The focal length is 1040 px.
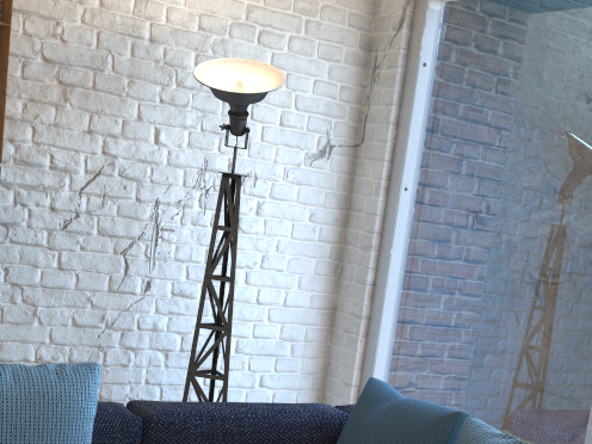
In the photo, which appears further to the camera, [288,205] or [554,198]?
[288,205]

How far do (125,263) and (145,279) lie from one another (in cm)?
10

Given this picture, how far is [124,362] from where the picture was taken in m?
4.23

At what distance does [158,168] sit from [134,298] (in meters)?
0.52

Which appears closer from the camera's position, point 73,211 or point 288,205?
point 73,211

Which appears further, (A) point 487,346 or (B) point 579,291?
(A) point 487,346

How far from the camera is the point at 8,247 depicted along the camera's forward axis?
3.99 m

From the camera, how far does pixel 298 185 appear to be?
14.9 ft

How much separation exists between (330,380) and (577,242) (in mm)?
1506

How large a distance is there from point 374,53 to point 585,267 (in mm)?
1555

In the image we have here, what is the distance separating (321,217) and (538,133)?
3.79ft

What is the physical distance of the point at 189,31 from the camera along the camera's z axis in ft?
14.0

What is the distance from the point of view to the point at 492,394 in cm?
383

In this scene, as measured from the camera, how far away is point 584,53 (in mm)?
3660

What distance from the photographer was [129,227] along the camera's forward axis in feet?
13.8

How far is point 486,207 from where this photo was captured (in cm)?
401

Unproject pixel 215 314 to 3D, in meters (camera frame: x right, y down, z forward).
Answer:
(-0.31, 0.36, 4.08)

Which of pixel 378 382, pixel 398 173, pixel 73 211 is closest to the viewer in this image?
pixel 378 382

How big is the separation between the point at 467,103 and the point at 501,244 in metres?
0.61

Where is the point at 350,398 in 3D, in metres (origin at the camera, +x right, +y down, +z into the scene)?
(0.23, 0.76, 4.50)

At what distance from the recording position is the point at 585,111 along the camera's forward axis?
3.61 meters

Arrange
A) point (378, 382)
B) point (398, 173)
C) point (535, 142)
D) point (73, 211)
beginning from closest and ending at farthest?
point (378, 382) < point (535, 142) < point (73, 211) < point (398, 173)

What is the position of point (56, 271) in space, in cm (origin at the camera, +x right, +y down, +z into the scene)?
(-91, 20, 408)
